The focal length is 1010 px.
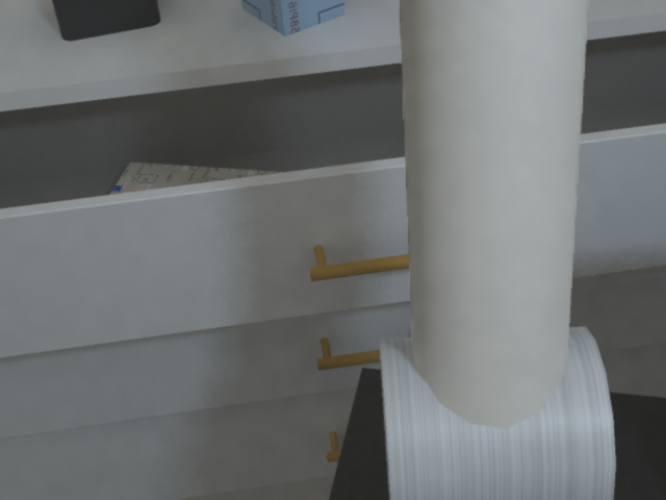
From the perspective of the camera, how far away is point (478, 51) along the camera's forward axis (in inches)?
15.85

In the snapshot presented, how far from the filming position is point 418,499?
1.670ft

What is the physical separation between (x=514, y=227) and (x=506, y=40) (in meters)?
0.086

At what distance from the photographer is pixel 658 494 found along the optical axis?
0.680m

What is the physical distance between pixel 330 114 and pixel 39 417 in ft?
1.333

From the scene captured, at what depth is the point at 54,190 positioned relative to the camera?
3.288 ft

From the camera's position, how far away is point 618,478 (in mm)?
693

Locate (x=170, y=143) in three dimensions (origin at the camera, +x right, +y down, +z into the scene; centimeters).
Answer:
(-16.3, -10.7, 100.9)

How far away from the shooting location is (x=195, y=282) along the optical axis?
2.624ft

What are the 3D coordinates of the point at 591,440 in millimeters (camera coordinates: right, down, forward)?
(129, 95, 499)

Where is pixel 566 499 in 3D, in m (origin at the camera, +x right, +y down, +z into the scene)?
(0.119, 0.126, 0.509)

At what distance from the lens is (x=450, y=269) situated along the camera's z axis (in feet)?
1.516

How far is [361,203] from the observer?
77.2cm

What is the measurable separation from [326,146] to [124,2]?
0.249m

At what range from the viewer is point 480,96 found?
412 millimetres
